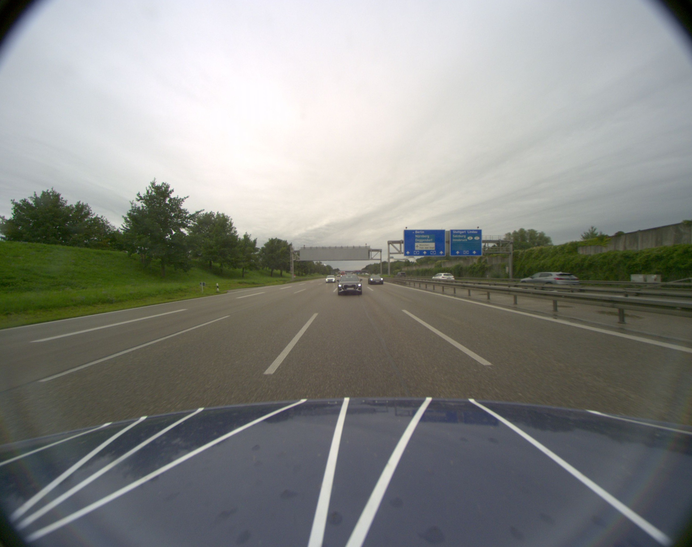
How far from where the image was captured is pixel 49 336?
7.85 m

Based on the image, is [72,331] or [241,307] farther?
[241,307]

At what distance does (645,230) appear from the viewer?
85.1 ft

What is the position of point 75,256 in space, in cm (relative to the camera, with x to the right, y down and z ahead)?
(-3098, -230, 2773)

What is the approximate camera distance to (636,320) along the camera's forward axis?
23.2 ft

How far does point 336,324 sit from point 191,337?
424 centimetres

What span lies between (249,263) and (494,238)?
55563mm

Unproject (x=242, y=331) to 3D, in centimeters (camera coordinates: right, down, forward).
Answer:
(-324, 170, 752)

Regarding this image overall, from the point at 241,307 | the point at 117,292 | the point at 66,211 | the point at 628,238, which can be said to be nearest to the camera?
the point at 241,307

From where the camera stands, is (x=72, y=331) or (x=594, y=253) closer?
(x=72, y=331)

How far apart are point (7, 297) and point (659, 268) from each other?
5214 centimetres

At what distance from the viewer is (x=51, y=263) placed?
23.7 meters

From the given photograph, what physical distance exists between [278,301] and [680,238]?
1441 inches

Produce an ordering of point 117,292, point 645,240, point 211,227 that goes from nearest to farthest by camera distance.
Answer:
point 117,292
point 645,240
point 211,227

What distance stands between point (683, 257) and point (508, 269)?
107 ft

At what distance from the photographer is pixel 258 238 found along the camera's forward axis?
57.3 meters

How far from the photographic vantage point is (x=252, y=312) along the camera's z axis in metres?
11.2

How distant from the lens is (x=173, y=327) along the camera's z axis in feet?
28.1

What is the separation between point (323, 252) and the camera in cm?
6461

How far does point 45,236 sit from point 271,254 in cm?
4517

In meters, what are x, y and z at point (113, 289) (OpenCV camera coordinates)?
(-19.99, 1.16, 20.77)

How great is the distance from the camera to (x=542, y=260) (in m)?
44.2

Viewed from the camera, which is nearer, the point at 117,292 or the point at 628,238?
the point at 117,292
